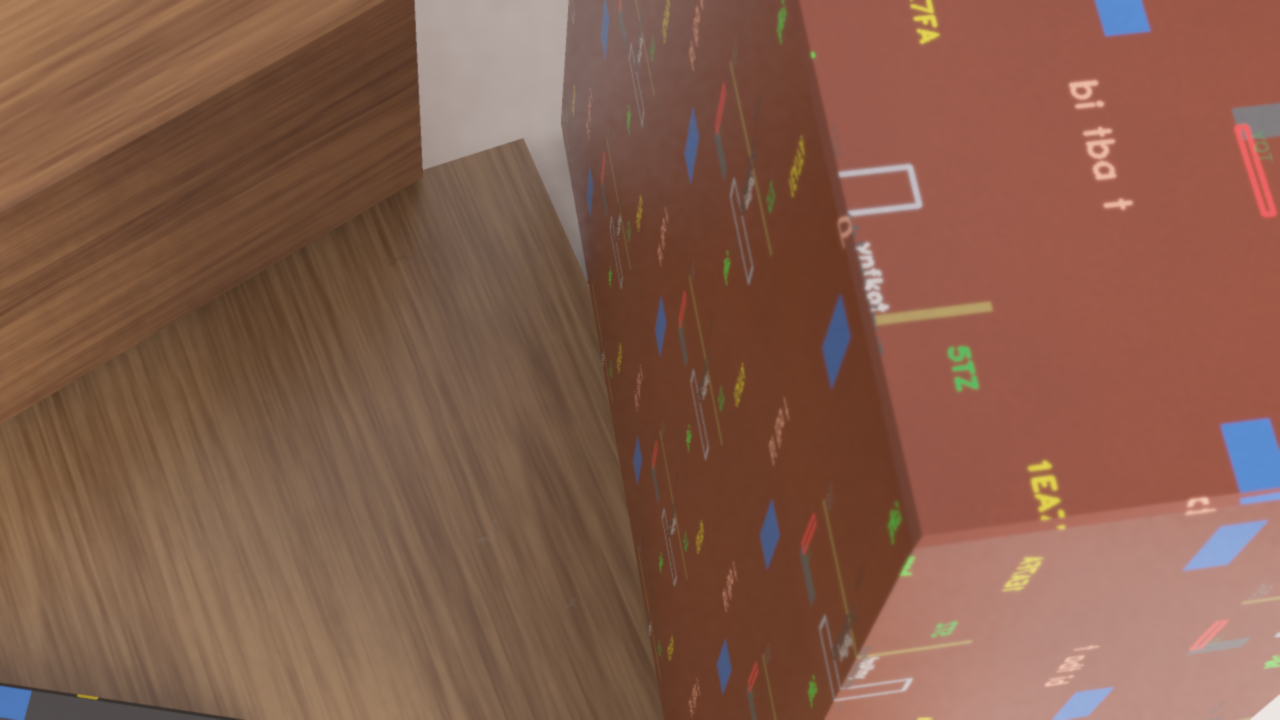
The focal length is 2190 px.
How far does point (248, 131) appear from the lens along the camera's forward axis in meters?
0.382

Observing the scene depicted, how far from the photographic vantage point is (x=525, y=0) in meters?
0.461

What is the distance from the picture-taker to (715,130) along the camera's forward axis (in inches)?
10.60

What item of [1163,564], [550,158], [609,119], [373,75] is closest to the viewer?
[1163,564]

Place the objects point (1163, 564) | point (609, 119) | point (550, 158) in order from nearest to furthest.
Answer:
point (1163, 564)
point (609, 119)
point (550, 158)

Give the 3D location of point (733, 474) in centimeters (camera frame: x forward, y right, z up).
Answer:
(28.7, 1.2, -1.5)

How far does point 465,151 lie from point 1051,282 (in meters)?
0.252

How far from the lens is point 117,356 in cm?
41.9

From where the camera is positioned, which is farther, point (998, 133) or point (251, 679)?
point (251, 679)

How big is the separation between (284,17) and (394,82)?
33 millimetres

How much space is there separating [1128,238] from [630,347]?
0.578 ft

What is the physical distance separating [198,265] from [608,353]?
3.08 inches

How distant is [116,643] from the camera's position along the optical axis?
1.298 ft

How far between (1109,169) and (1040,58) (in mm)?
14

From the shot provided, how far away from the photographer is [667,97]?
0.304 metres

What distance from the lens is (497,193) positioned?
1.442 feet

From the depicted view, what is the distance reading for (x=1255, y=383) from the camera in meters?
0.203

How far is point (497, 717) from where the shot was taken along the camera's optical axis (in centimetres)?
39.4

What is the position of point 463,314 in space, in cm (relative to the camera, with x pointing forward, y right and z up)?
(42.8, -3.4, 0.9)

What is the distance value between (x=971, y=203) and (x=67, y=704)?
8.43 inches

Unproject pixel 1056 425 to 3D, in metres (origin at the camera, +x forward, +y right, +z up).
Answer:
(0.200, 0.038, -0.006)

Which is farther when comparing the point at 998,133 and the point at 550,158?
the point at 550,158

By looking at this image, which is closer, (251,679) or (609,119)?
(609,119)
